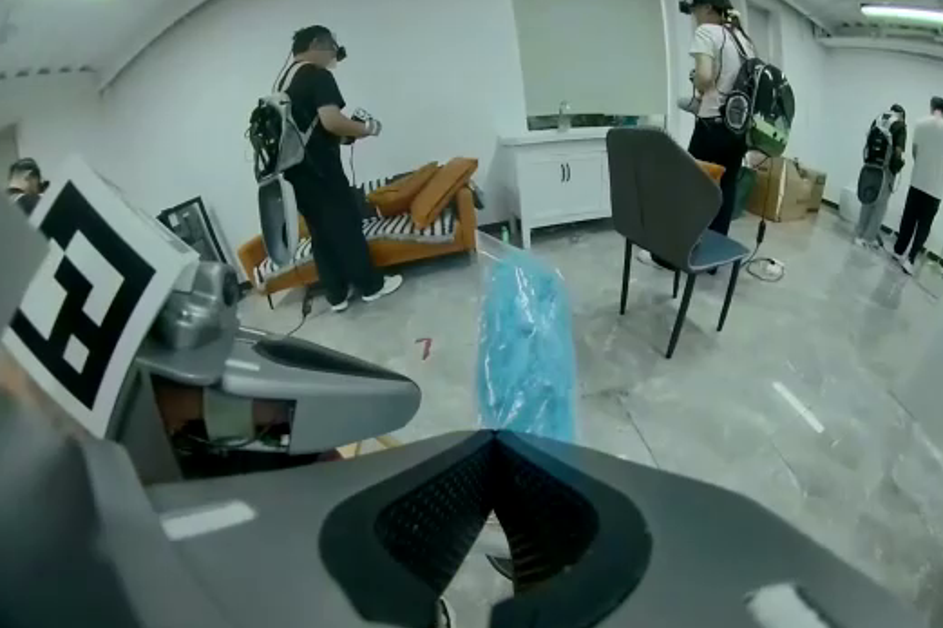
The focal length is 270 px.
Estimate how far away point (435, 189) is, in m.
1.553
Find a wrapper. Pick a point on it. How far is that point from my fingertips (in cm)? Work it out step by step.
Where the fingertips would meet: pixel (480, 425), depth ~ 10.7 cm
Wrapper: pixel (525, 348), depth ~ 12.7 cm
Forward = object depth - fingertip depth = 12.7 - 10.7 = 2.0 cm
Right of the fingertips ~ 2.0 cm
Down from the fingertips ~ -2.9 cm
Total distance = sqrt(forward**2 + right**2 + down**2) = sqrt(2.0**2 + 2.0**2 + (-2.9)**2) = 4.1 cm
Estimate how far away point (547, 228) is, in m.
2.296
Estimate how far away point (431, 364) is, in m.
1.117
